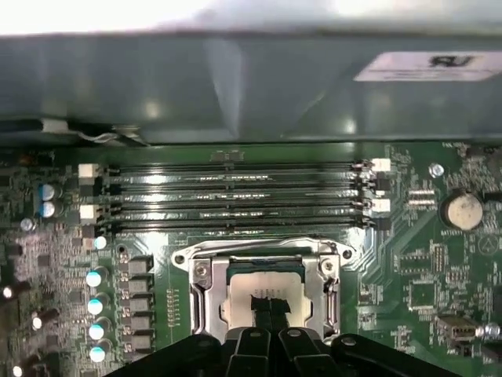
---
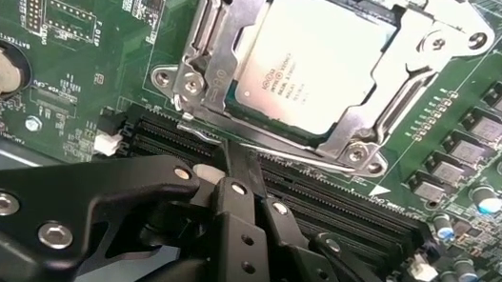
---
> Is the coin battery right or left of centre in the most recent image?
left
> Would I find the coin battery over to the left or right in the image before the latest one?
right
